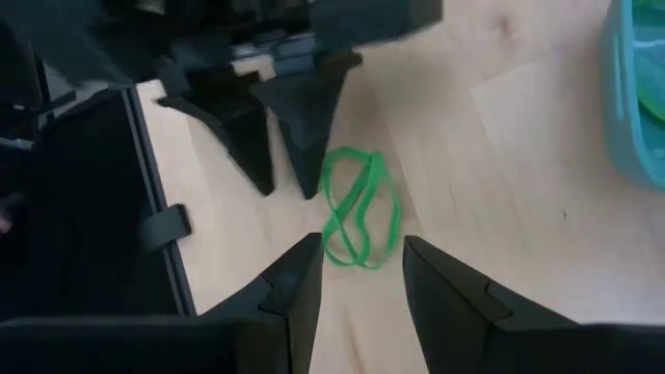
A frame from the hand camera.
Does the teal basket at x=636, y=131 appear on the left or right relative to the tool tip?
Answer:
Right.
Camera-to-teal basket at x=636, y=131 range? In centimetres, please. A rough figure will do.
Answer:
Roughly 10 cm.
